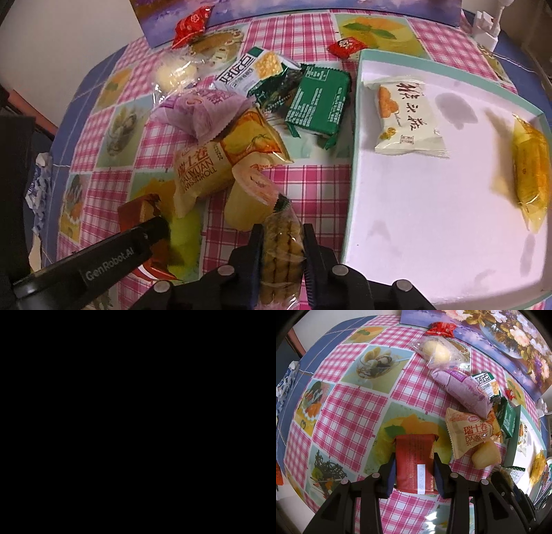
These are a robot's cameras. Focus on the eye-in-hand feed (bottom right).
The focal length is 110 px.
Which is further into the scene, pixel (421, 363) or pixel (492, 447)?
pixel (421, 363)

What's the z-distance of the red-brown snack packet at (415, 463) from the camera in cm? Leave out the unit.
10.4

Measure the red-brown snack packet at (415, 463) to pixel (349, 378), straight line. (Unit: cm) Leave out the unit.
19.1

Which is more close to camera, pixel (499, 438) or pixel (496, 410)?
pixel (499, 438)

Checking: how far is pixel (349, 378) from my camera right now in cm? Leave out the unit.
16.0

